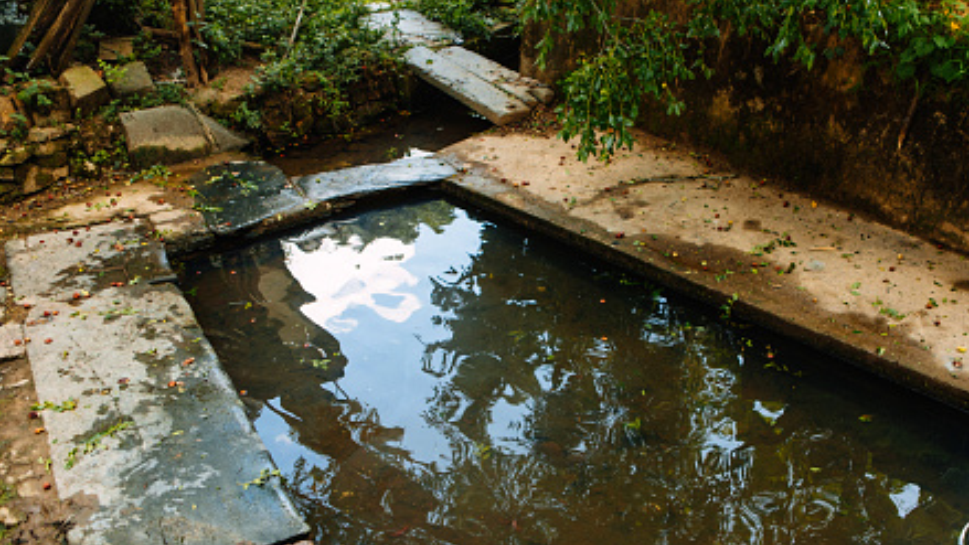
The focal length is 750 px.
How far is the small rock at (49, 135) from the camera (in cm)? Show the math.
Endpoints: (27, 135), (67, 134)
True span ~ 28.6 cm
Span in pixels = sqrt((67 - 27)**2 + (135 - 134)**2) = 40 px
Depth = focal length * true span / span in pixels = 750 * 28.6 / 40 = 536.2 cm
